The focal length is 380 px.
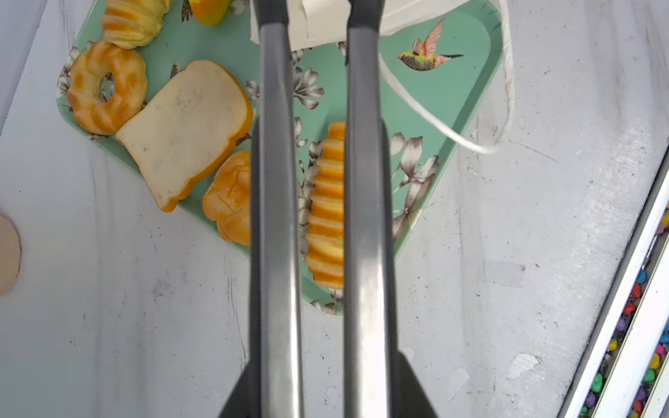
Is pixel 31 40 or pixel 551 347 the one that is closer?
pixel 551 347

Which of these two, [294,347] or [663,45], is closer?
[294,347]

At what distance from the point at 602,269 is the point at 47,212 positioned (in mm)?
608

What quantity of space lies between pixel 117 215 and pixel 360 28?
0.46m

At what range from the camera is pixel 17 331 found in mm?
500

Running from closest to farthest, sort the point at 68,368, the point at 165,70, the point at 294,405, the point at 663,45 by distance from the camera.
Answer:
the point at 294,405, the point at 663,45, the point at 165,70, the point at 68,368

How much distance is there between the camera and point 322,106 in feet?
1.25

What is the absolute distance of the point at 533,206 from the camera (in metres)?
0.34

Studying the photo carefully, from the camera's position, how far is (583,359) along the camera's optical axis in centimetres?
34.3

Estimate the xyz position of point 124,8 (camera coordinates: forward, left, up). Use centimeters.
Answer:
(38.6, 22.8, 20.4)

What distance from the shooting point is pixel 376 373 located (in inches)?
2.83

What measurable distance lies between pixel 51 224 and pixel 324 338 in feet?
1.22

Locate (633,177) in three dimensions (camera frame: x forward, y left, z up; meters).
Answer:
(0.318, -0.247, 0.026)

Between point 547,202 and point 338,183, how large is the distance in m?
0.18

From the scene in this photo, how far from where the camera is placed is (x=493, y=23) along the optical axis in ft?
1.07

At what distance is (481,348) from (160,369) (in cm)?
34.1

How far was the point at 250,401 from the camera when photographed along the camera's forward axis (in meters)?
0.07

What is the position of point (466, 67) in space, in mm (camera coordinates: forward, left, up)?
(344, -123, 124)

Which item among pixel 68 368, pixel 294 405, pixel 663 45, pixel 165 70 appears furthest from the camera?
pixel 68 368

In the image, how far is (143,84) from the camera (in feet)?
1.37

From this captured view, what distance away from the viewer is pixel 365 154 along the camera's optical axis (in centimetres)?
7.7

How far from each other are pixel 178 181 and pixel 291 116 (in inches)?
13.90

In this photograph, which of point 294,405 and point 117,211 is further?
point 117,211
